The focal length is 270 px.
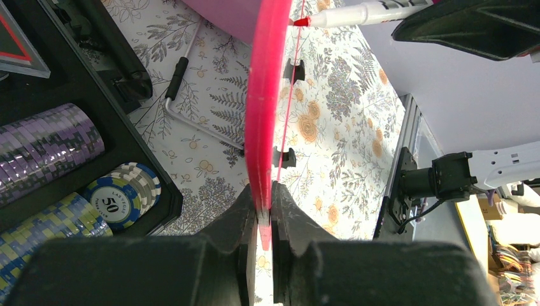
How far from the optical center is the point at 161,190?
0.211 meters

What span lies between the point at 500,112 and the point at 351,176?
551 mm

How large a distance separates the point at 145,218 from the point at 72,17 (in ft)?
0.565

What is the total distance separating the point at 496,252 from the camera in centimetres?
284.1

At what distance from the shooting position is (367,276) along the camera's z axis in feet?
0.101

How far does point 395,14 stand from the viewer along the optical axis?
131mm

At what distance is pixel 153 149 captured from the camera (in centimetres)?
26.6

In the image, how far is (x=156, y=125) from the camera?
0.273 meters

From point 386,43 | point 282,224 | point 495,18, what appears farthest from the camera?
point 386,43

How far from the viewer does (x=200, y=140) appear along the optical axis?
0.995 feet

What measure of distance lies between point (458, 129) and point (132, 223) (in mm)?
910

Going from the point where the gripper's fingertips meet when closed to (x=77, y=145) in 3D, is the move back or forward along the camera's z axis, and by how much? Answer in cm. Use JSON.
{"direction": "forward", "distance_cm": 2.0}

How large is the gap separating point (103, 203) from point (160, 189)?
0.038 m

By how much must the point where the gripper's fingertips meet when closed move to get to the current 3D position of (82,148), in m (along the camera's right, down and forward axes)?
(-0.118, -0.023, 0.023)

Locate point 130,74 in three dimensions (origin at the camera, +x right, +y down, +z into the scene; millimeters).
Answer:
(-124, -71, 239)

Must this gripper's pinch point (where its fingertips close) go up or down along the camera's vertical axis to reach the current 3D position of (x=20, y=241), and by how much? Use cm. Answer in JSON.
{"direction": "down", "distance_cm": 2.7}

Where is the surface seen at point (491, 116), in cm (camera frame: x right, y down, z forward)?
(60.6, -10.9, 74.4)

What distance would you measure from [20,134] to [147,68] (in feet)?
0.491

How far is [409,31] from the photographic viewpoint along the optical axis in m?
0.139

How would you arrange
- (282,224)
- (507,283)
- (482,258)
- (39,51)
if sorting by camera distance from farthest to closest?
(507,283), (482,258), (39,51), (282,224)

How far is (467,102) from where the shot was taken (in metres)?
0.742

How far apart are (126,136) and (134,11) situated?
0.530 feet

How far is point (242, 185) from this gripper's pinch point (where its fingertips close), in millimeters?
181

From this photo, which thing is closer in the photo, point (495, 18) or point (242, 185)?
point (495, 18)

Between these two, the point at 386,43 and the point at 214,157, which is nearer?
the point at 214,157

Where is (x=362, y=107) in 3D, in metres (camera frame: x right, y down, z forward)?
(0.189, -0.101, 0.571)

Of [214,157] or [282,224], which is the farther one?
[214,157]
